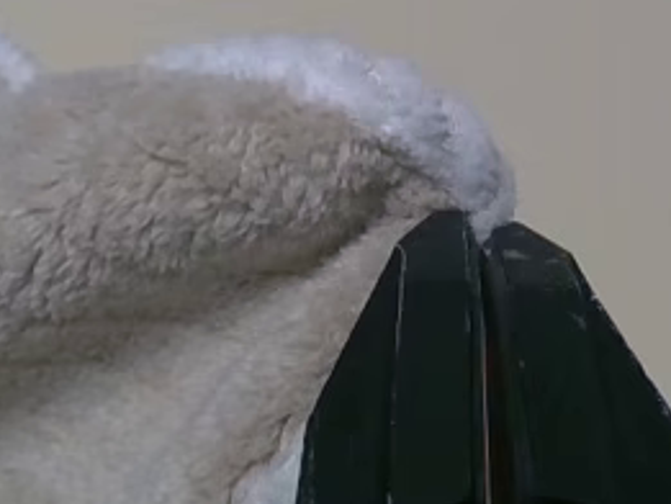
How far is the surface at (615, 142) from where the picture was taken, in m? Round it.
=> around 0.27 meters
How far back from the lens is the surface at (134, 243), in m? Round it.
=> around 0.14 meters
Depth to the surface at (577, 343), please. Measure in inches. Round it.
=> around 4 inches
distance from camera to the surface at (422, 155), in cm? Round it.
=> around 13 centimeters
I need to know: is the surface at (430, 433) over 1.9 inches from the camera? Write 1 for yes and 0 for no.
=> 1
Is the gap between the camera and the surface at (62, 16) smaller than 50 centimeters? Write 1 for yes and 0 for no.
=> 1
